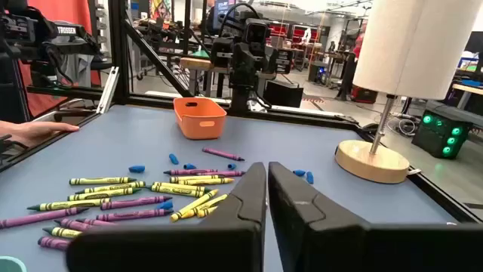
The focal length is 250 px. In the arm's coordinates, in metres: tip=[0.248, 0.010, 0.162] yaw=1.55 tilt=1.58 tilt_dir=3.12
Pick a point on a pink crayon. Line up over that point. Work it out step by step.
Pink crayon: at (53, 242)
Where the gripper would land: below the image
Error right in the image ≈ -0.191 m
Error up in the image ≈ 0.105 m
Image right, in the arm's axes = (cos(yaw), sin(yaw)) = (cos(1.55), sin(1.55)) = (0.021, 1.000)
Image up, in the arm's axes = (-sin(yaw), cos(yaw)) = (-1.000, 0.021)
Move = error right × image right + error up × image up = -0.191 × (0.021, 1.000) + 0.105 × (-1.000, 0.021) = (-0.109, -0.189) m
Target = tip + move = (0.248, 0.010) + (-0.109, -0.189) = (0.139, -0.179) m
Length of the move = √((-0.109)² + (-0.189)²) = 0.218 m
Lined up already (within 0.02 m)? 0.218 ≥ 0.02, so no
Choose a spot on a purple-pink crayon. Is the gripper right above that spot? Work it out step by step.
Purple-pink crayon: at (146, 214)
Where the gripper would land: below the image
Error right in the image ≈ -0.113 m
Error up in the image ≈ 0.164 m
Image right, in the arm's axes = (cos(yaw), sin(yaw)) = (cos(1.55), sin(1.55)) = (0.021, 1.000)
Image up, in the arm's axes = (-sin(yaw), cos(yaw)) = (-1.000, 0.021)
Move = error right × image right + error up × image up = -0.113 × (0.021, 1.000) + 0.164 × (-1.000, 0.021) = (-0.166, -0.110) m
Target = tip + move = (0.248, 0.010) + (-0.166, -0.110) = (0.082, -0.100) m
Length of the move = √((-0.166)² + (-0.110)²) = 0.199 m
Lined up (within 0.02 m)? 0.199 ≥ 0.02, so no
